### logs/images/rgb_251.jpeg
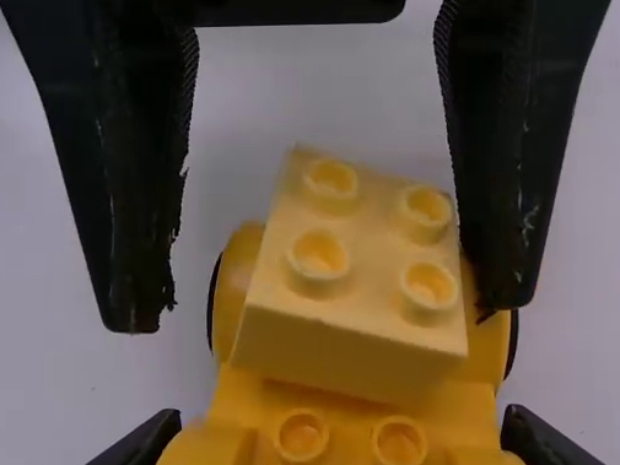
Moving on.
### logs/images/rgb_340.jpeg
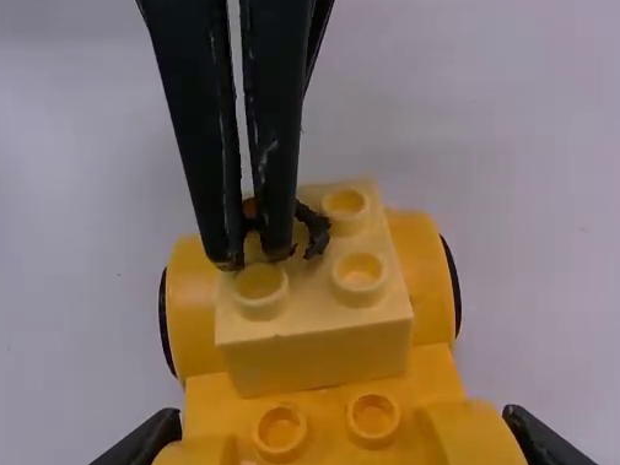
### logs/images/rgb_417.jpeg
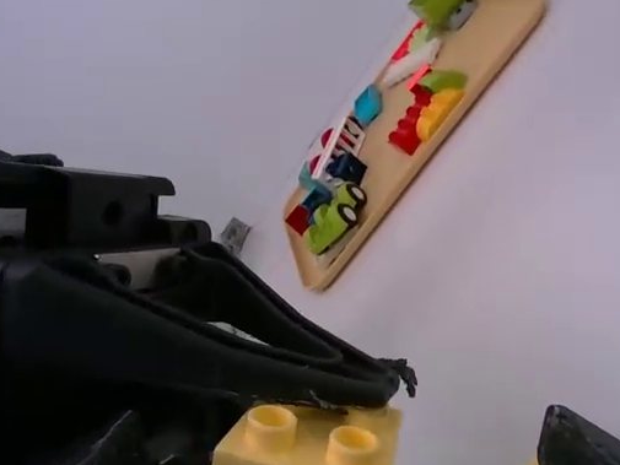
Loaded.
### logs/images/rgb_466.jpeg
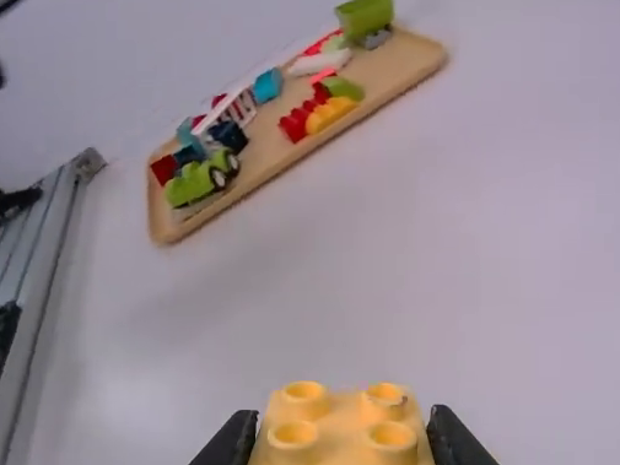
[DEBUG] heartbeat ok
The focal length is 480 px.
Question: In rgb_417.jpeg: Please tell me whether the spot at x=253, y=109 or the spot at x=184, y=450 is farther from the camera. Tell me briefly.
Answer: The spot at x=253, y=109 is farther.

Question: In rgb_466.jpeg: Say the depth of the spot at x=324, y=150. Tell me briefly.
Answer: 0.498m or so.

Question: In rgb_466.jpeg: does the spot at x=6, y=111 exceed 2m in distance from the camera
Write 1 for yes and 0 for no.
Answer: 0

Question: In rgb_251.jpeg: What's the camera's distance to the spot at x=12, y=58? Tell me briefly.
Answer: Estimated at 0.239m.

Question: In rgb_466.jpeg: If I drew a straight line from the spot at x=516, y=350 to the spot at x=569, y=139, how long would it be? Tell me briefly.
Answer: My estimate is 0.176m.

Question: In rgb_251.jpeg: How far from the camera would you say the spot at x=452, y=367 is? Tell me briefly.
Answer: Roughly 0.071m.

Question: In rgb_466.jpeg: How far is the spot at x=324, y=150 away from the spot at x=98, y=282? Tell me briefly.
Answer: Roughly 0.286m.

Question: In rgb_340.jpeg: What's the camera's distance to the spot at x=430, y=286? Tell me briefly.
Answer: Close to 0.096m.

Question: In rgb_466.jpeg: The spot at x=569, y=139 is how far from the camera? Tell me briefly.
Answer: 0.335m, roughly.

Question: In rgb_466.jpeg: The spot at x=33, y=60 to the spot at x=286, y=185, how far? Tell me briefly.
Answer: Around 0.503m, point to point.

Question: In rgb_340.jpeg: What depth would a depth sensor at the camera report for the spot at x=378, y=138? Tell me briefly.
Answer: About 0.175m.

